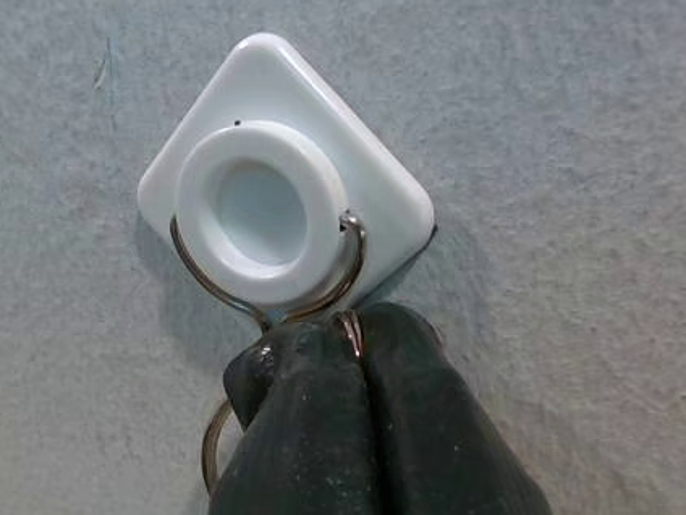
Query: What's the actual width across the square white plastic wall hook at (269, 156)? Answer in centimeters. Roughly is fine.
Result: about 4 centimeters
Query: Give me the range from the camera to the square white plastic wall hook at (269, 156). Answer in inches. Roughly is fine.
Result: about 4 inches
